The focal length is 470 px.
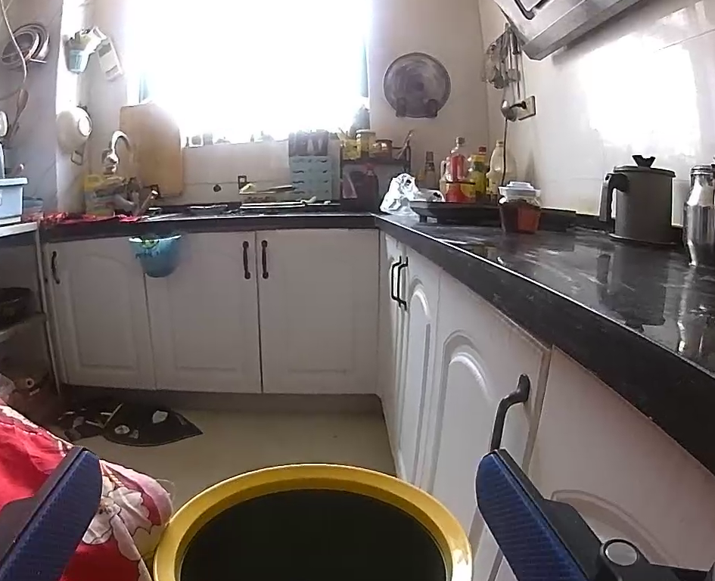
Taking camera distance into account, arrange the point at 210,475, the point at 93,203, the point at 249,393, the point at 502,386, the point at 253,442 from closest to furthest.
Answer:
the point at 502,386, the point at 210,475, the point at 253,442, the point at 249,393, the point at 93,203

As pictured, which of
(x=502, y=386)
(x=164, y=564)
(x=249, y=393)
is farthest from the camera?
(x=249, y=393)

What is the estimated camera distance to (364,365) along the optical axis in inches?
64.06

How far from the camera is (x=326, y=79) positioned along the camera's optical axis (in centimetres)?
203.7

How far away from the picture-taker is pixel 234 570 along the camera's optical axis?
0.409m

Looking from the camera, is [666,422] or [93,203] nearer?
[666,422]

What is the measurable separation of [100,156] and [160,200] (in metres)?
0.413

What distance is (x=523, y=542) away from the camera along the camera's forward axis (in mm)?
86

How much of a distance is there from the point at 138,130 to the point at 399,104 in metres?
1.203

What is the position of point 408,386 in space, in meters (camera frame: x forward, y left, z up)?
(1.018, -0.117, -0.212)

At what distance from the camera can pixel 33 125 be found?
160.9 cm

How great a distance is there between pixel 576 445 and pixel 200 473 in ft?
4.092

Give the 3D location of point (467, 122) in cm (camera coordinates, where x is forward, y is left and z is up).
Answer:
(200.5, -52.0, 76.8)

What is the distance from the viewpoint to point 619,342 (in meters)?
0.208

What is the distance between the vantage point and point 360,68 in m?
2.036

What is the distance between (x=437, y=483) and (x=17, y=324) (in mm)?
1474

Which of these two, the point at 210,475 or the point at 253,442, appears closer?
the point at 210,475

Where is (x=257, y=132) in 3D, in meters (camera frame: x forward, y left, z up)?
(2.041, 0.445, 0.740)

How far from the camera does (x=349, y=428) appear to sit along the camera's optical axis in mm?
1566

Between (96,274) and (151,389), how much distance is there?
0.490m

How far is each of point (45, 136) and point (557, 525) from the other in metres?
2.211

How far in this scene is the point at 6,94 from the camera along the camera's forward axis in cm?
145.4

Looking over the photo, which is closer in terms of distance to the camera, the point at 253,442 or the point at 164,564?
the point at 164,564
